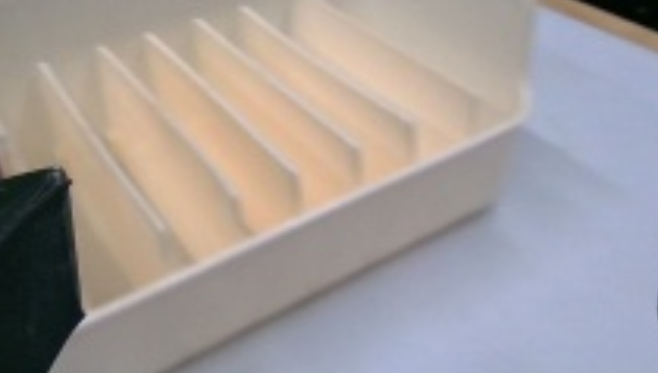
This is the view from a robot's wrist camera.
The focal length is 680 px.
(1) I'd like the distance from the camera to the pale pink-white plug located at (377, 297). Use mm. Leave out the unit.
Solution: pale pink-white plug not found
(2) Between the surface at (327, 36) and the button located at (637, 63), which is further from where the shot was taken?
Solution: not in frame
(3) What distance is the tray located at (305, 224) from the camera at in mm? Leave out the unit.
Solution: 217
